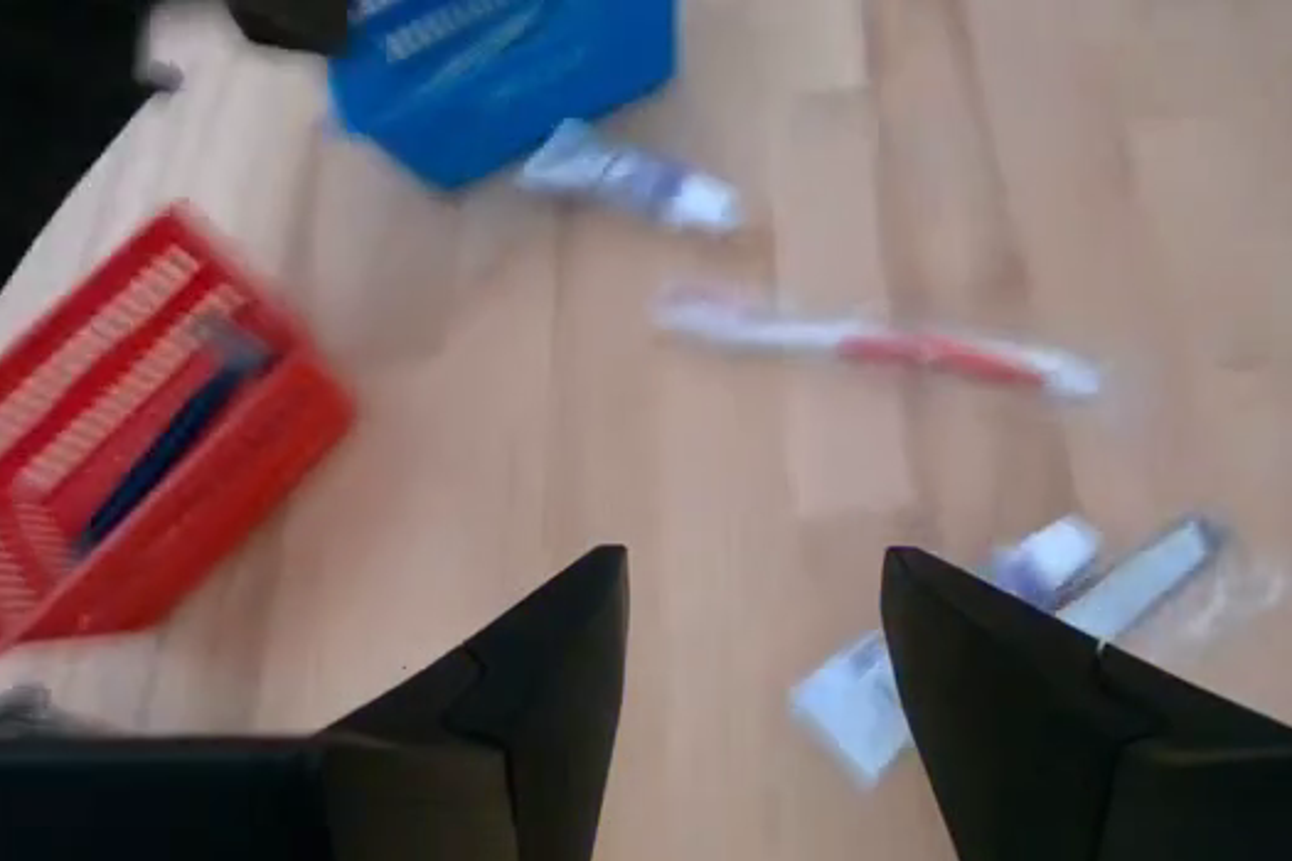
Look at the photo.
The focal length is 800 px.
<question>With the gripper opened to 2 inches, will the small tube fit between the fingers? (yes/no)</question>
<answer>yes</answer>
<question>Find the distance between the red-and-white toothbrush and the camera. Round it.</question>
<answer>11 inches</answer>
<question>How far would I have to move to get from the small tube at [628, 180] to the red-and-white toothbrush at [882, 350] in a straight line? Round it.</question>
<answer>5 inches</answer>
